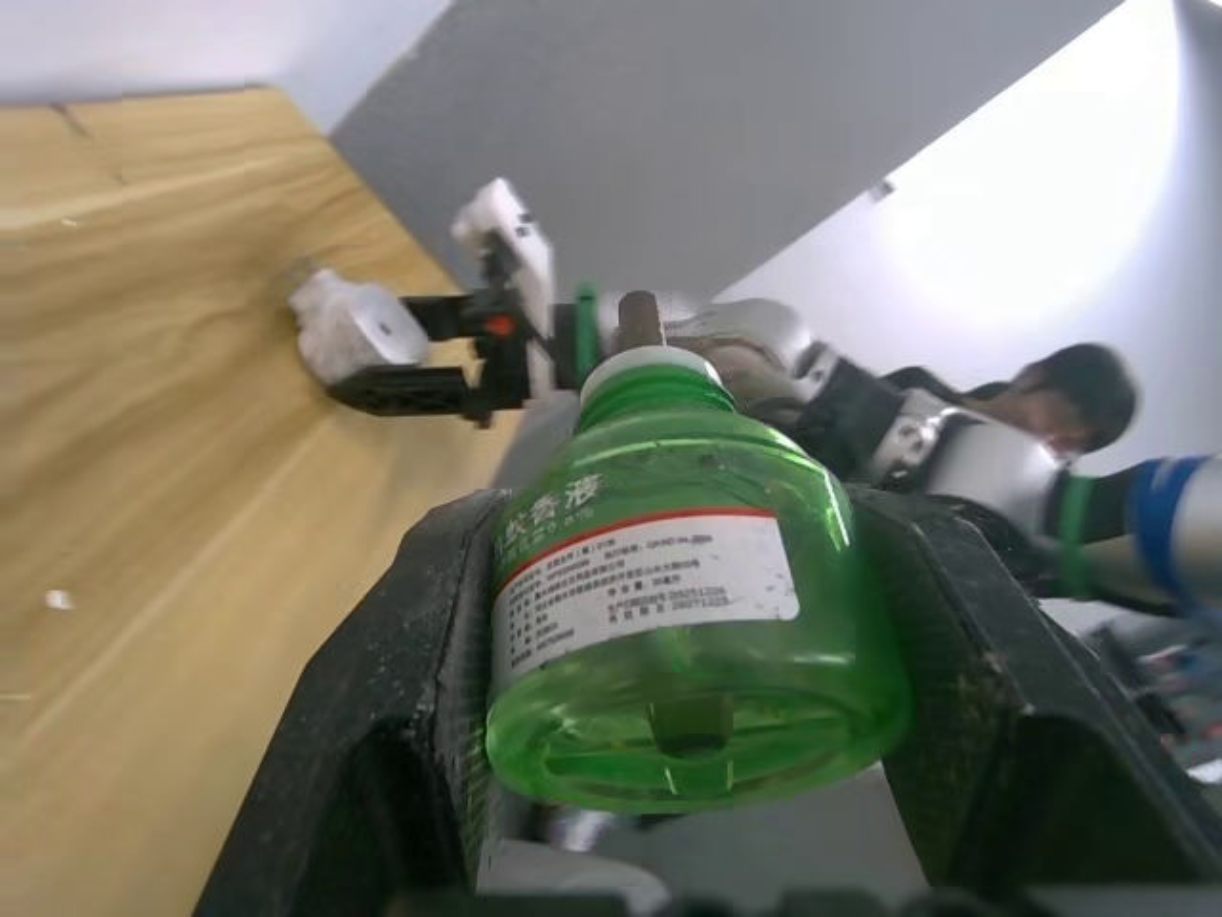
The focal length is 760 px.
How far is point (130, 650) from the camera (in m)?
0.24
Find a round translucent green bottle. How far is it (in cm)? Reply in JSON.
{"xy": [694, 644], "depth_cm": 6.2}
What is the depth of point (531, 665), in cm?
6.6
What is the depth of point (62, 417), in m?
0.27
